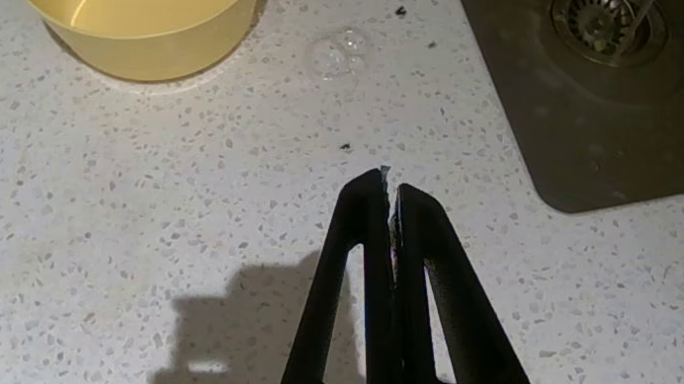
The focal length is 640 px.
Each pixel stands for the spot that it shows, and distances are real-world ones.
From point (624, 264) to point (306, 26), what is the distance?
7.84 inches

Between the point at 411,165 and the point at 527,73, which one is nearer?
the point at 411,165

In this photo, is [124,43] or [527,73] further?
[527,73]

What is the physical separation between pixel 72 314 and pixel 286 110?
138mm

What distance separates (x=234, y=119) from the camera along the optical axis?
12.50 inches

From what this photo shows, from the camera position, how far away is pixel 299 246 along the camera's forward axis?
0.287 meters

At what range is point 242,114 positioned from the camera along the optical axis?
0.319 meters

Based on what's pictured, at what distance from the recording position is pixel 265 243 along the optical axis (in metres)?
0.286

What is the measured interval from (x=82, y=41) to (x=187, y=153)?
0.070m

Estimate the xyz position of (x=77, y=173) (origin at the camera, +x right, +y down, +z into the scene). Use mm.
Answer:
(-123, -9, 297)

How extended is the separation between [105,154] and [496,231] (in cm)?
18.8

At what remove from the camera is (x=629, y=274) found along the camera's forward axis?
0.296 metres

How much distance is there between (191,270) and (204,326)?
2.6cm

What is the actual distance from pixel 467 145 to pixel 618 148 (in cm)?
32.9

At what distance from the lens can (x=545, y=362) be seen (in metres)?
0.269

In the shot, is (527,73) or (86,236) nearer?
(86,236)

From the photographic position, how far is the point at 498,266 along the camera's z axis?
11.58 inches

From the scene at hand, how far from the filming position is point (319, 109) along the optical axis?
0.324 metres

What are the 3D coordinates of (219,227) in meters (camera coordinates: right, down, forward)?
(-0.055, 0.016, 0.288)

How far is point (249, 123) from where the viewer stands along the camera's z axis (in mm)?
317

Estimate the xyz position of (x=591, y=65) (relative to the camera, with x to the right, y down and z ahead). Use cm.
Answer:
(24.1, -12.1, 63.6)
